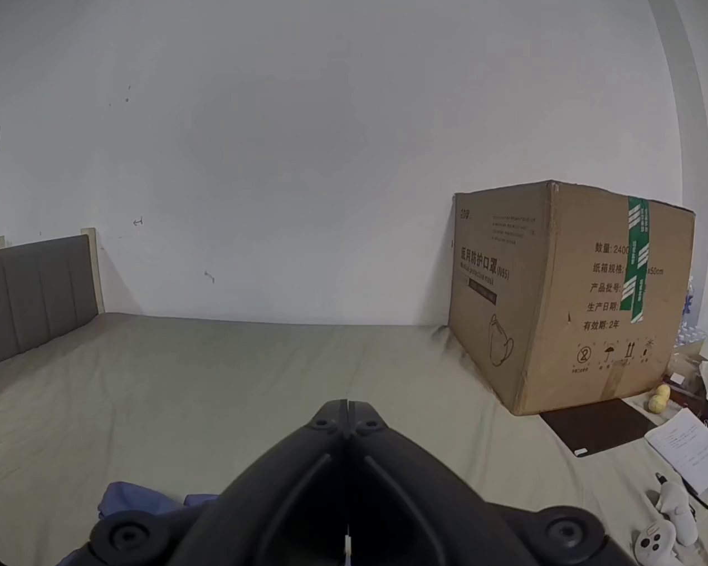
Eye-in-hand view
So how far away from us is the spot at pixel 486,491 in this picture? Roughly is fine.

40 centimetres

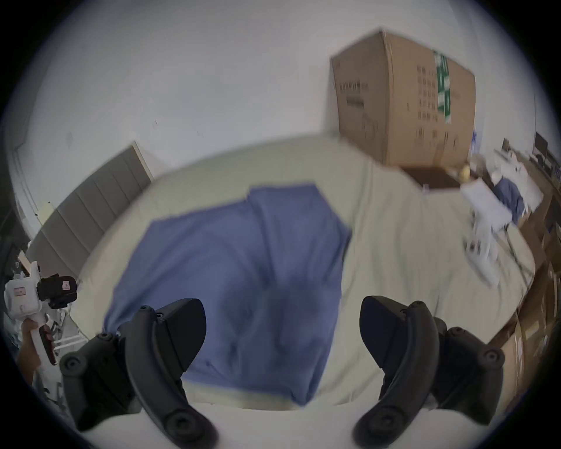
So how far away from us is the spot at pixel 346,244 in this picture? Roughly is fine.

31 centimetres

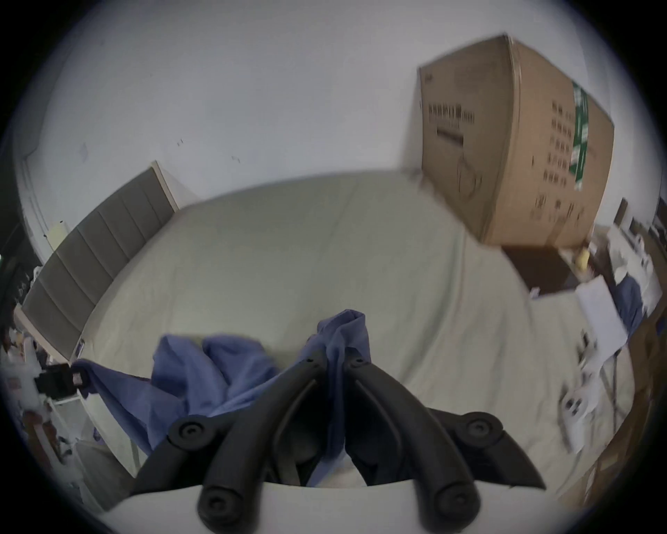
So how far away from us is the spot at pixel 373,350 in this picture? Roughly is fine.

27 centimetres

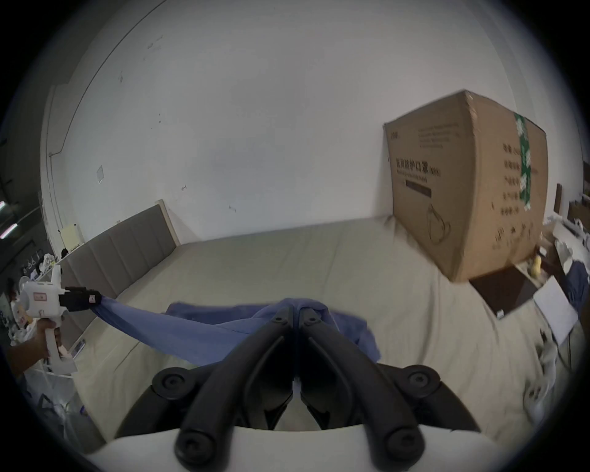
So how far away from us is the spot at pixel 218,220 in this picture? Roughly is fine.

107 centimetres

